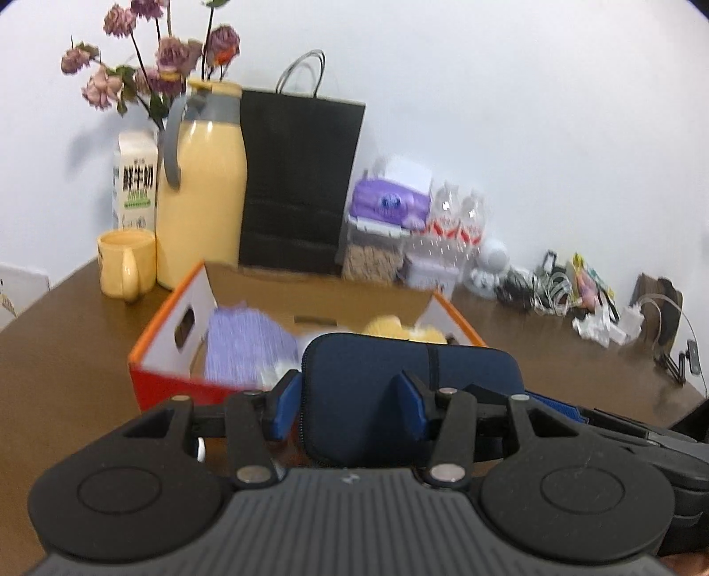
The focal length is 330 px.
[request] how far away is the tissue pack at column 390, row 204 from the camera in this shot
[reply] 54.9 centimetres
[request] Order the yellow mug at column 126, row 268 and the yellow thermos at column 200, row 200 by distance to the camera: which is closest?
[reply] the yellow mug
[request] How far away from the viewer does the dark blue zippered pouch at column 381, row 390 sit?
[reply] 16.1 centimetres
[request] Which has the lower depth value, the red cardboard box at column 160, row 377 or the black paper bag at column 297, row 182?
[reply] the red cardboard box
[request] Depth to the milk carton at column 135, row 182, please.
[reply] 45.1 centimetres
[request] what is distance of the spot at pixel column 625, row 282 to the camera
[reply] 83.8 centimetres
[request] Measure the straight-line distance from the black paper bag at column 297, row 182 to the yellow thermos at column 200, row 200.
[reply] 19.4 centimetres
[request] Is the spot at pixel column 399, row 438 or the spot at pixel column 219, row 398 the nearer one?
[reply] the spot at pixel column 399, row 438
